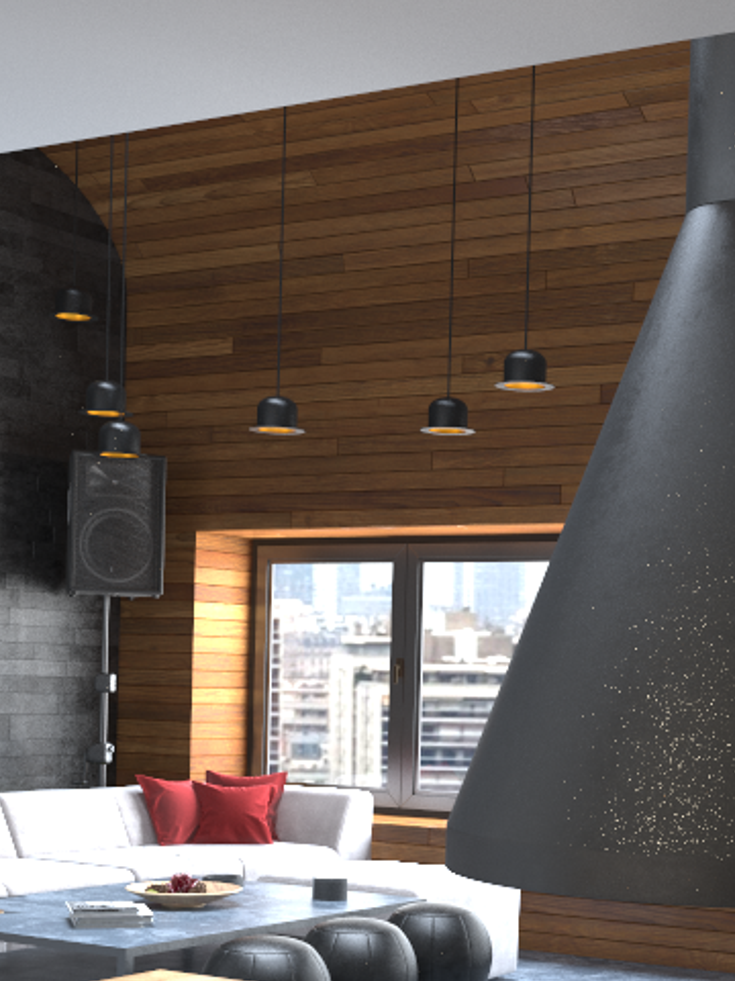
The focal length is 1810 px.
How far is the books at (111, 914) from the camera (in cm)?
579.4
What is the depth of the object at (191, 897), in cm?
626.1
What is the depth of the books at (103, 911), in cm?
575.5
